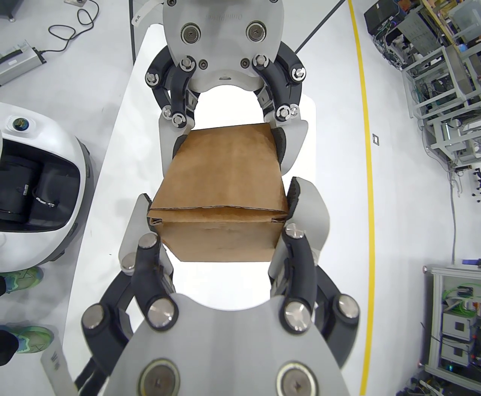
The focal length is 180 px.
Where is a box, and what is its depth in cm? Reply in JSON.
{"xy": [219, 205], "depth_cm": 9.9}
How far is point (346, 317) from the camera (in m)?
0.07
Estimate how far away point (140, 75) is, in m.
0.43
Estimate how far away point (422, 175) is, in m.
2.31
